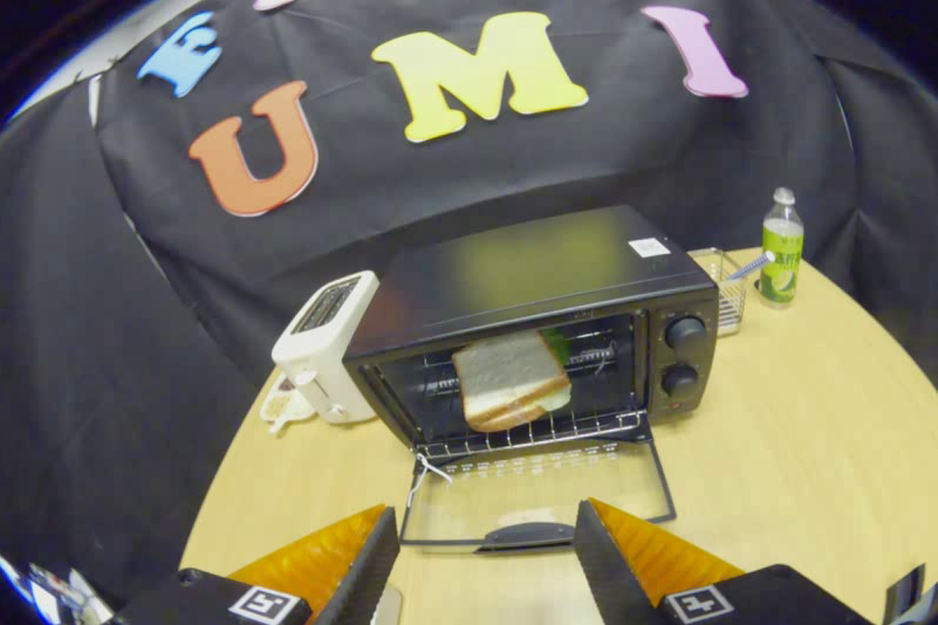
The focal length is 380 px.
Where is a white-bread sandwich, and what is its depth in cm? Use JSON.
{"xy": [511, 380], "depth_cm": 36.2}
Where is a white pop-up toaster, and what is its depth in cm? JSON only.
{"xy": [324, 347], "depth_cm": 42.0}
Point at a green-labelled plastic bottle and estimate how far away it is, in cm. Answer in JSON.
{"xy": [781, 248], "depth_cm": 37.8}
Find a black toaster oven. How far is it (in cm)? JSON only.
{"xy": [538, 286], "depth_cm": 31.8}
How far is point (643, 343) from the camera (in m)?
0.303
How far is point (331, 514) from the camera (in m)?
0.396
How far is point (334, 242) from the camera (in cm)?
67.4
